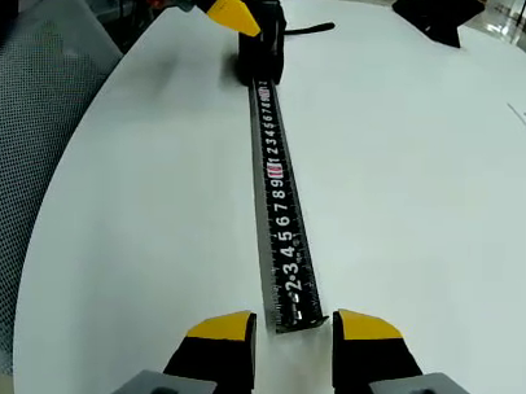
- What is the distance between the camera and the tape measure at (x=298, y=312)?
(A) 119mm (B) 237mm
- A
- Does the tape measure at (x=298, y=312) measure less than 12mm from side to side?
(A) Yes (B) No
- B
